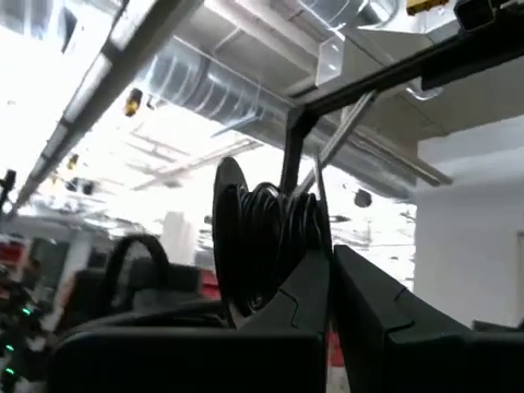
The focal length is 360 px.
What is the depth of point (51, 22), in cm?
204.0
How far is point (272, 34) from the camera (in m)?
2.42
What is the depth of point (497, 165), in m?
3.40
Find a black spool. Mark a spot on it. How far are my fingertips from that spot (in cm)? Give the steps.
Where the fingertips would meet: at (326, 261), depth ≈ 11.0 cm
Black spool: at (271, 225), depth ≈ 11.6 cm
Ahead = object depth - fingertip depth = 11.6 - 11.0 = 0.6 cm
Right of the fingertips ≈ -1.7 cm
Down from the fingertips ≈ -1.1 cm
Total distance = √(ahead² + right² + down²) = √(0.6² + (-1.7)² + (-1.1)²) = 2.1 cm
